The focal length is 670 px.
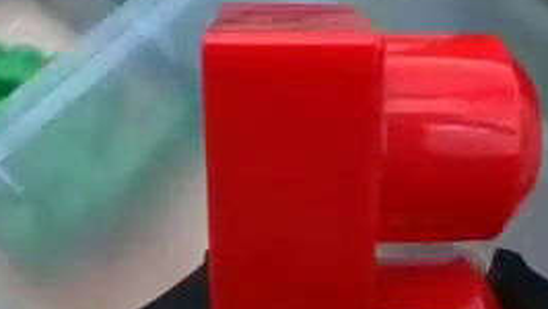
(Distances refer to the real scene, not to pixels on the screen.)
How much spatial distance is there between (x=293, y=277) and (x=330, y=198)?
10 millimetres

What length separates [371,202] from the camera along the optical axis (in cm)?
7.6

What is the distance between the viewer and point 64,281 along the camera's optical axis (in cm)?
39.8

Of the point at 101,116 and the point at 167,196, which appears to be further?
the point at 167,196

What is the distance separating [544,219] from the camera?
263mm

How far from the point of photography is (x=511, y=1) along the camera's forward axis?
1637 millimetres

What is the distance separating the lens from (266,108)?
7.3 cm

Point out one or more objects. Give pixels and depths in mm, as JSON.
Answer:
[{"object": "red block", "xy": [326, 242], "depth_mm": 76}]

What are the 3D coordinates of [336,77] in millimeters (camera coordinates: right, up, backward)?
(7, 8, -72)

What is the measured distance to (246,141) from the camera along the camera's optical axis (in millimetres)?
73

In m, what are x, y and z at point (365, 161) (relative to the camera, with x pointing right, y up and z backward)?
(0.010, -0.001, -0.074)

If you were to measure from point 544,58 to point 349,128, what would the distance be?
1.59m

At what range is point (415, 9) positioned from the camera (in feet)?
5.50

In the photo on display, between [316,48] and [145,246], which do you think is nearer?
[316,48]

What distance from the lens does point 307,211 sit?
2.97 inches

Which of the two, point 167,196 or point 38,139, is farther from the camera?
point 167,196
